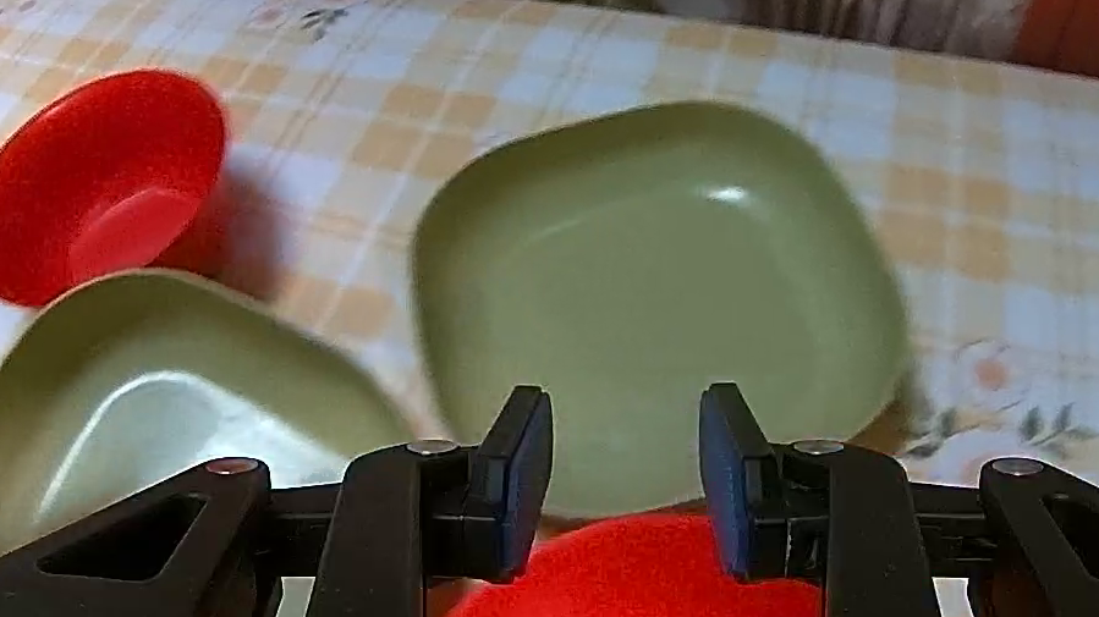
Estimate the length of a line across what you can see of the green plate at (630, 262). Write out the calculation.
True size ≈ 14.8 cm
Edges: (431, 377), (870, 231)
Apparent size = √((870 − 431)² + (377 − 231)²) = 463 px
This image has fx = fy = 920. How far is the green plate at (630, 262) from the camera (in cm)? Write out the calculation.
Depth = focal length × true size / apparent size = 920 × 14.8 / 463 = 29.4 cm
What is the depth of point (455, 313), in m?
0.297
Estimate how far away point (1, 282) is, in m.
0.280
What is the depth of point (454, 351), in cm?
28.8
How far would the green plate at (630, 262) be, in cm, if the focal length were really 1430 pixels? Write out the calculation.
Depth = focal length × true size / apparent size = 1430 × 14.8 / 463 = 45.7 cm
